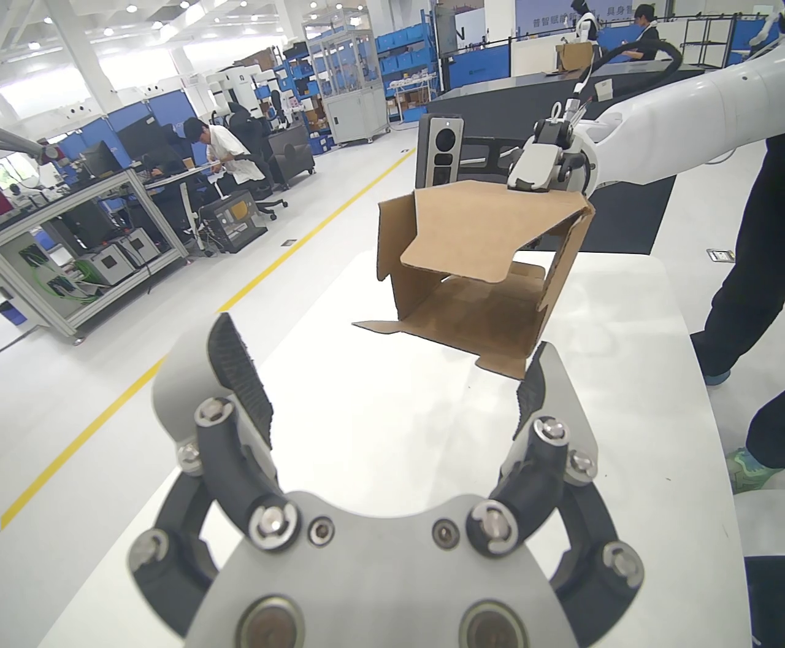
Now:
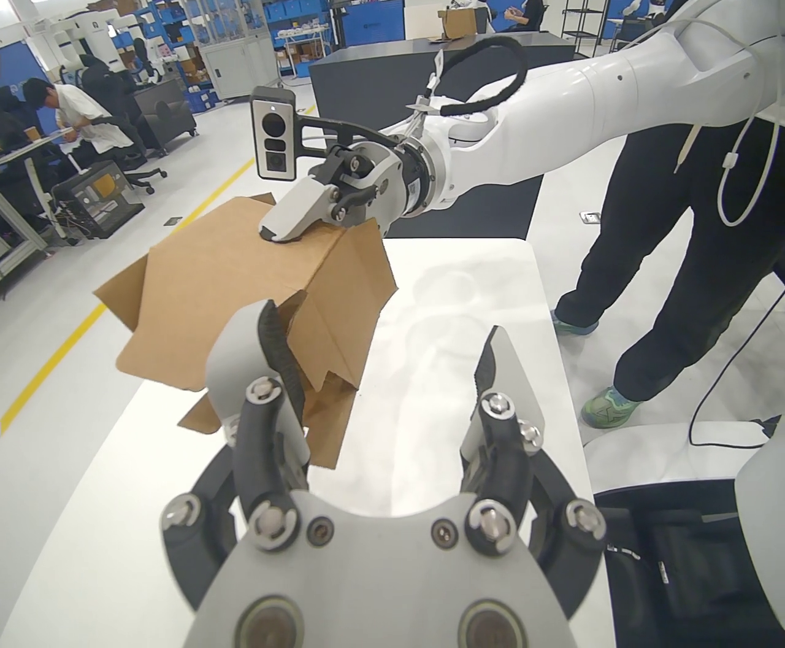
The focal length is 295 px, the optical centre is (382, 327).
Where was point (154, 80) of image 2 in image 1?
[285, 126]
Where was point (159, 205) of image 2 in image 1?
[279, 229]
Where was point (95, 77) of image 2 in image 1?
[239, 121]
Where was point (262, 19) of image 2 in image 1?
[377, 72]
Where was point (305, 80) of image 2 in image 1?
[411, 124]
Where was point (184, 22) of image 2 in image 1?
[311, 77]
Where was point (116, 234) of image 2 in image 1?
[243, 250]
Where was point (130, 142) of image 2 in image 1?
[262, 176]
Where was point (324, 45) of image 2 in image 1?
[431, 91]
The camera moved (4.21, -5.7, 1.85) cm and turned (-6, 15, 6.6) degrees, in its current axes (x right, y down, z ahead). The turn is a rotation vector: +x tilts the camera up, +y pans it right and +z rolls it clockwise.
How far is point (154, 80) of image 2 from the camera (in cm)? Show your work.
Match in image 1: (285, 126)
Lens distortion: too large to triangulate
Estimated depth ≈ 327.9 cm
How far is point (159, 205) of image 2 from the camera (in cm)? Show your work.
Match in image 1: (279, 229)
Lens distortion: too large to triangulate
Estimated depth ≈ 241.6 cm
